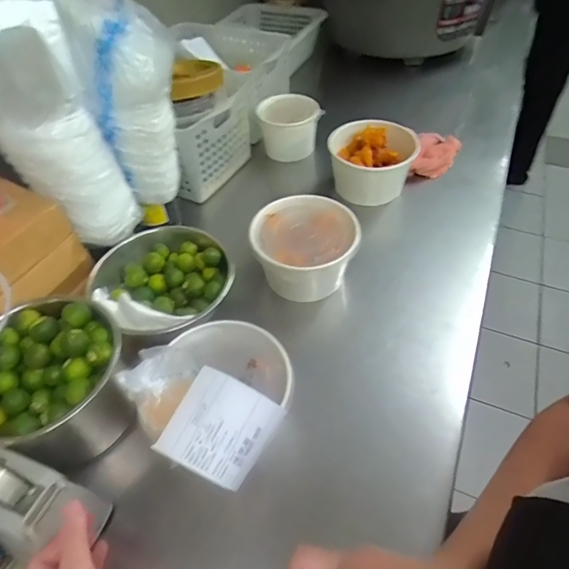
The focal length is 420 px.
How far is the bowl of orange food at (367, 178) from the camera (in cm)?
67.6
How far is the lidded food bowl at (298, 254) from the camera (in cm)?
55.7
